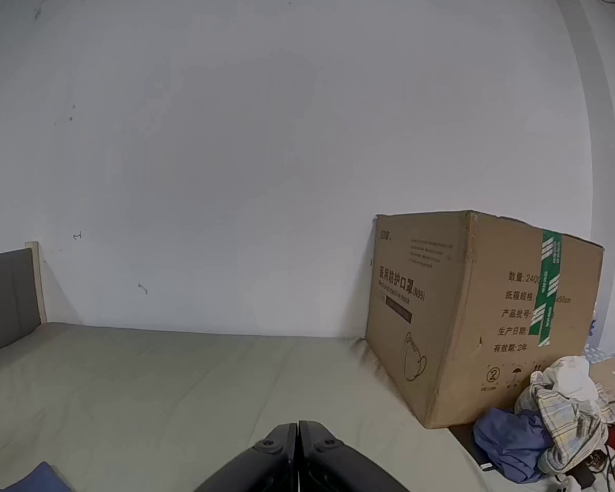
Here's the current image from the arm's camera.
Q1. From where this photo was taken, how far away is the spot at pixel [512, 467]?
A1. 36.3 centimeters

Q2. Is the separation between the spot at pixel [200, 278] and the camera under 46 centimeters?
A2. No

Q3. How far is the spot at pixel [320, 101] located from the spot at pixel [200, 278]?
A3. 83.8 centimeters

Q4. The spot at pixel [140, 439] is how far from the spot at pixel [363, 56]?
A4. 146.8 centimeters

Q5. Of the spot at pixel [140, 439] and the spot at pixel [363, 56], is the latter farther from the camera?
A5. Yes

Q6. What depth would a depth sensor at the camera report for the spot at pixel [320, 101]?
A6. 108.6 centimeters

